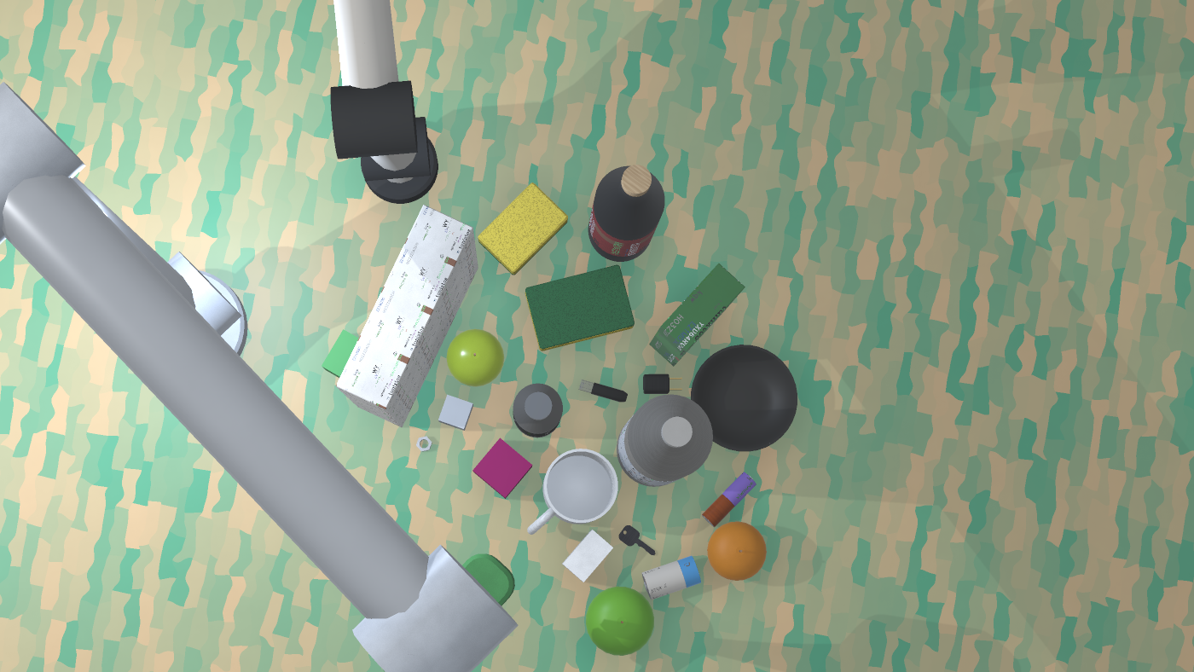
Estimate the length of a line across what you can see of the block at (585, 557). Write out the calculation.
Real size: about 5.1 cm
Endpoints: (573, 572), (602, 538)
Apparent size = sqrt((602 - 573)^2 + (572 - 538)^2) = 45 px
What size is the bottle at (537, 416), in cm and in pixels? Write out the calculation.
Real size: about 5.9 cm
Endpoints: (537, 384), (537, 437)
Apparent size = 437 - 384 = 53 px
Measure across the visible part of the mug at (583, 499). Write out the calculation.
Real size: about 8.2 cm
Endpoints: (543, 486), (610, 508)
Apparent size = sqrt((610 - 543)^2 + (508 - 486)^2) = 71 px
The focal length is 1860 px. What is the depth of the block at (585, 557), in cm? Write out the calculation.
Distance from the camera = focal length * real size / apparent size = 1860 * 5.1 / 45 = 210.8 cm
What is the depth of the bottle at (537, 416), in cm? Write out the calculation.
Distance from the camera = focal length * real size / apparent size = 1860 * 5.9 / 53 = 207.1 cm
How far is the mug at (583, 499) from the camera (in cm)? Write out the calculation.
Distance from the camera = focal length * real size / apparent size = 1860 * 8.2 / 71 = 214.8 cm
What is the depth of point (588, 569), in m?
2.11
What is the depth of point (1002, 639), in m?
2.16
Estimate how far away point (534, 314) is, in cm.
214.9
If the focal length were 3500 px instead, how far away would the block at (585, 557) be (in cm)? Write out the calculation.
Distance from the camera = focal length * real size / apparent size = 3500 * 5.1 / 45 = 396.7 cm
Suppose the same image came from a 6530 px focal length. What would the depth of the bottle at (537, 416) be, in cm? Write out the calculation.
Distance from the camera = focal length * real size / apparent size = 6530 * 5.9 / 53 = 726.9 cm
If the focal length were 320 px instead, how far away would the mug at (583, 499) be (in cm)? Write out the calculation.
Distance from the camera = focal length * real size / apparent size = 320 * 8.2 / 71 = 37.0 cm
